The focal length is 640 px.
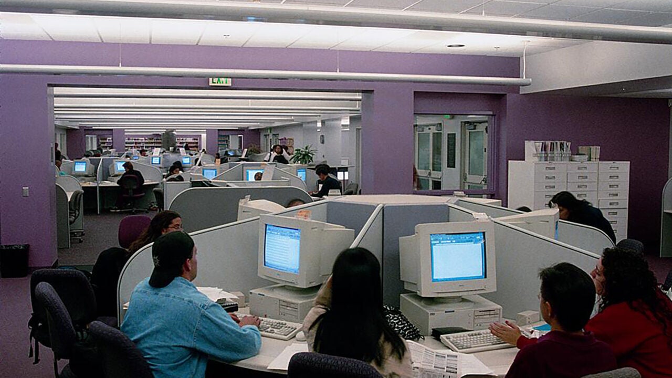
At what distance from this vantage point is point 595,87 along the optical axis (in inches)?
317

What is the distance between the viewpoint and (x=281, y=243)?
3.51m

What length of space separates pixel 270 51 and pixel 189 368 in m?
5.81

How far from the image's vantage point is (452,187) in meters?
10.5

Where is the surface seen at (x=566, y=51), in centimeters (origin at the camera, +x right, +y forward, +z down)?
(291, 807, -173)

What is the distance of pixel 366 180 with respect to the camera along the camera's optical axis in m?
8.67

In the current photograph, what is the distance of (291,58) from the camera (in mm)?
8062

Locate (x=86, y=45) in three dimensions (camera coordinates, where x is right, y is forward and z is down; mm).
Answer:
(-2952, 7559, -1692)

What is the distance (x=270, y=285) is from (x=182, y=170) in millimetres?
10386

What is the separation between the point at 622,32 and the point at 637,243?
147cm

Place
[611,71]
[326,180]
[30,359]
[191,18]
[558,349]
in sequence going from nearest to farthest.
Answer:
[558,349] < [191,18] < [30,359] < [611,71] < [326,180]

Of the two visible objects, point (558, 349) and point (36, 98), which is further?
point (36, 98)

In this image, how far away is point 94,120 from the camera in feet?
65.7

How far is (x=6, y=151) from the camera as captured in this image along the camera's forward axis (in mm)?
7637

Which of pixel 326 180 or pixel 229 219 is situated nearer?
pixel 229 219

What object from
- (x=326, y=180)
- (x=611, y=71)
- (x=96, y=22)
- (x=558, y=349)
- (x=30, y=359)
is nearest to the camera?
(x=558, y=349)

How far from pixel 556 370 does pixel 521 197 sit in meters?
6.58

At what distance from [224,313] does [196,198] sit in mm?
3990

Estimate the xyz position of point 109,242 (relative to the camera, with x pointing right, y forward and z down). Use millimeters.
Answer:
(-3536, 10000, 842)

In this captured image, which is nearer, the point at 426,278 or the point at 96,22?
the point at 426,278

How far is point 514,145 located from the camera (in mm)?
9117

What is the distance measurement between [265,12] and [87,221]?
400 inches

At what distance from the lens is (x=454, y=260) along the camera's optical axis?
10.6 feet
